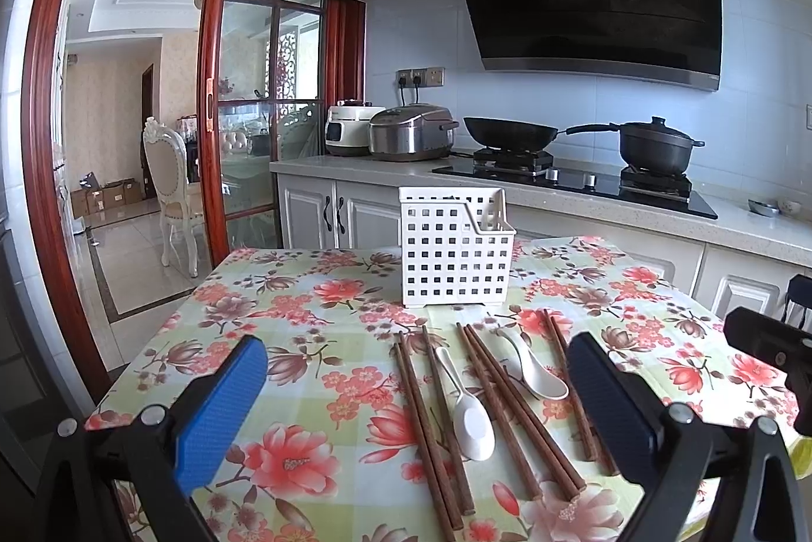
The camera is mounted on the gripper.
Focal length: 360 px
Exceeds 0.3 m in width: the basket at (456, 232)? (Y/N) N
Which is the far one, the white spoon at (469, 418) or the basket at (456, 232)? the basket
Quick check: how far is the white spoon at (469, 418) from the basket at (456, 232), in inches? about 9.3 in
